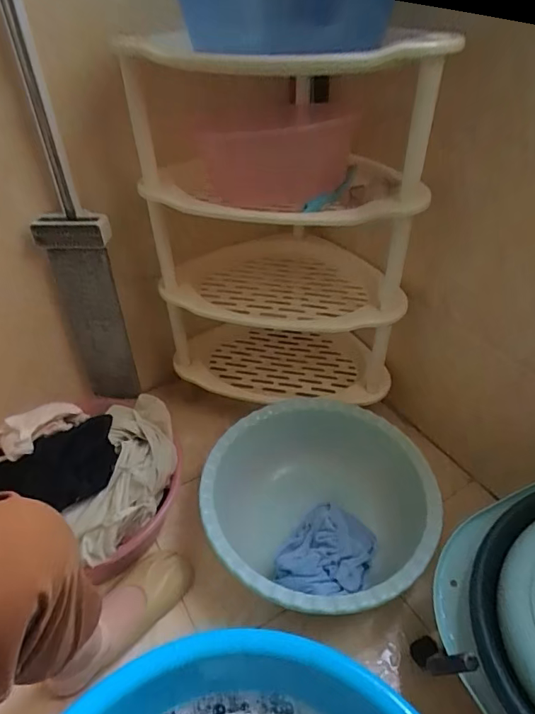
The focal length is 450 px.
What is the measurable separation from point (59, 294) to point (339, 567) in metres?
0.669

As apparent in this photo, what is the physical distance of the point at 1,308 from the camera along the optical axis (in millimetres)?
853

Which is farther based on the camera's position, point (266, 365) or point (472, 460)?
point (266, 365)

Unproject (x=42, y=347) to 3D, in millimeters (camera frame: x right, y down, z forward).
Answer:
(-453, -19, 903)

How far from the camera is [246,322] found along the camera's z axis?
2.629ft

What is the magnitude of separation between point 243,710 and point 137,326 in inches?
30.98

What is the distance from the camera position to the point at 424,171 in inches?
26.15

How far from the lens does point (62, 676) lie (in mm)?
571

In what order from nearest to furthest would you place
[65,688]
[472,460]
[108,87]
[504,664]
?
1. [504,664]
2. [65,688]
3. [108,87]
4. [472,460]

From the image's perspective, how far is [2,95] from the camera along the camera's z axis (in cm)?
63.7

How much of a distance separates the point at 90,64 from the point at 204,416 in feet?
2.280

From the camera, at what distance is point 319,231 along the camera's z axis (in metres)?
0.933

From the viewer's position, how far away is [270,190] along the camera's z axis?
0.834m

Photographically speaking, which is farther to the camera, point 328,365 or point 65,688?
point 328,365

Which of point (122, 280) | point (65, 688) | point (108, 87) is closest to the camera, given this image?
point (65, 688)

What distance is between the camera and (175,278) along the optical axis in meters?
0.885

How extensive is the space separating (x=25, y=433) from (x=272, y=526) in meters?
0.418

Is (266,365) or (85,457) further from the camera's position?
(266,365)

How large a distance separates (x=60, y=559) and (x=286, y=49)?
59.3cm

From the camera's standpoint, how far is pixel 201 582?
28.92 inches

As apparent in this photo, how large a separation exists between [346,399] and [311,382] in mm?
101

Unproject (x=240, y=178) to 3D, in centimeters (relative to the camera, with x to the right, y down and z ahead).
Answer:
(-4.6, -31.0, 78.1)

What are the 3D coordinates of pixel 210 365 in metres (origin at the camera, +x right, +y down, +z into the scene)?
(-0.128, 0.018, 1.007)
